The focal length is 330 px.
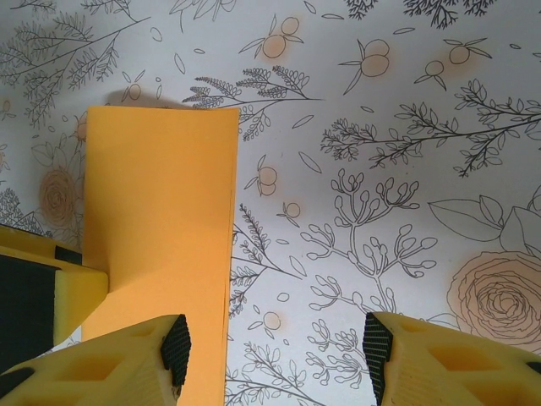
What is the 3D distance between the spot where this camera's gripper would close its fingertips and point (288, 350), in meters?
0.072

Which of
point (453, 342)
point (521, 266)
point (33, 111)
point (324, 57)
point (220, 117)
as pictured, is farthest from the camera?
point (33, 111)

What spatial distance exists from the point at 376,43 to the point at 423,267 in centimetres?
9.2

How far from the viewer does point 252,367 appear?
0.542ft

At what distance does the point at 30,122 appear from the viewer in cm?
23.5

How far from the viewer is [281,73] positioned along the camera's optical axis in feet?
0.497

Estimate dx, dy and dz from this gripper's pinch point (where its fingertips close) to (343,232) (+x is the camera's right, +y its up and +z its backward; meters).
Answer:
(0.029, 0.023, -0.050)

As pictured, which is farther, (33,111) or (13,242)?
(33,111)

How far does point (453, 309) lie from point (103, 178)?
186 millimetres

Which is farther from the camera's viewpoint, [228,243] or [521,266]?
[228,243]

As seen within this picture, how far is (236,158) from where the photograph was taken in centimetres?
16.4

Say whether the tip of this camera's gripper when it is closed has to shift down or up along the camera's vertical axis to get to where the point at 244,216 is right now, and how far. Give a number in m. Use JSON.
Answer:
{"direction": "up", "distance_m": 0.029}

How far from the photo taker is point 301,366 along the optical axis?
0.154m

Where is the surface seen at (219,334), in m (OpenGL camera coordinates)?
(-0.028, -0.069, -0.171)

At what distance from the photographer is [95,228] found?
0.189m

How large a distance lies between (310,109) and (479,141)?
6.8 centimetres

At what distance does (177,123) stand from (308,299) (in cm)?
11.1

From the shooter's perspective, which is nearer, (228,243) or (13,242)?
(228,243)

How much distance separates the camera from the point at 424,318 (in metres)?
0.130

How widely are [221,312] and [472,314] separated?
11.4 cm

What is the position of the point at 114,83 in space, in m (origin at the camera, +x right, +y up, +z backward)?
(-0.096, 0.072, -0.197)

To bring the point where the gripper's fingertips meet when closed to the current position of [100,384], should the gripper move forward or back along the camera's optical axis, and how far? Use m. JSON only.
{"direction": "back", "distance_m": 0.034}

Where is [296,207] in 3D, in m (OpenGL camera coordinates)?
(0.011, -0.002, -0.152)

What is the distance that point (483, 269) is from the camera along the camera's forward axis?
121mm

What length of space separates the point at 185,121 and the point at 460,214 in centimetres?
13.6

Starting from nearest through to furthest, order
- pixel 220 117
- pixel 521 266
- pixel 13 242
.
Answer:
1. pixel 521 266
2. pixel 220 117
3. pixel 13 242

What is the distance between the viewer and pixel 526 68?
11.3 cm
